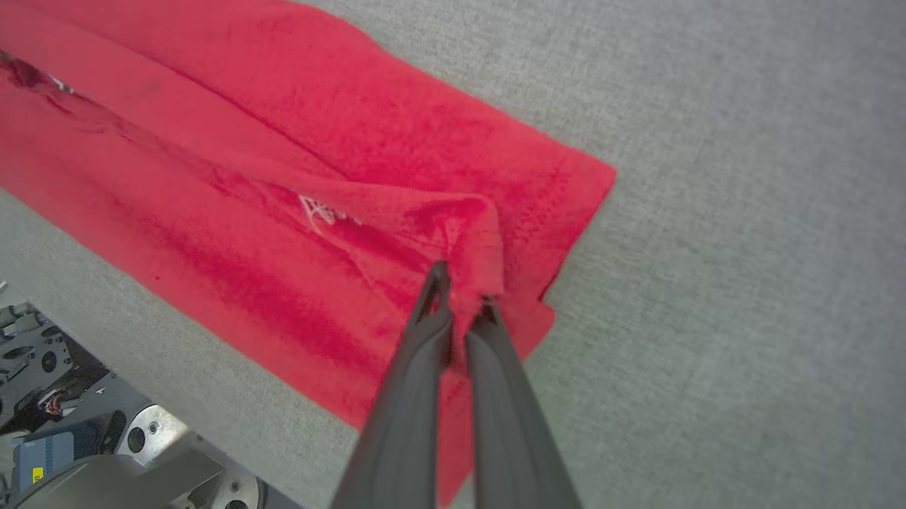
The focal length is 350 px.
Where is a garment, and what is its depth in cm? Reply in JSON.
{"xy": [269, 168], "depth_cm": 12.8}
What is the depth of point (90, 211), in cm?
14.7
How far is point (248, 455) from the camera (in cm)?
14.8
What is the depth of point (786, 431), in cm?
10.9
